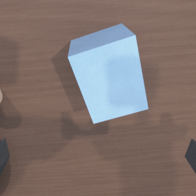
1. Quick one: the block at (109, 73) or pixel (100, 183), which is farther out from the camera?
Pixel (100, 183).
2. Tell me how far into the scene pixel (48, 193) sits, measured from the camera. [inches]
10.9 inches.
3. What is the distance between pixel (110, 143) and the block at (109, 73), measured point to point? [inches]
4.9 inches.
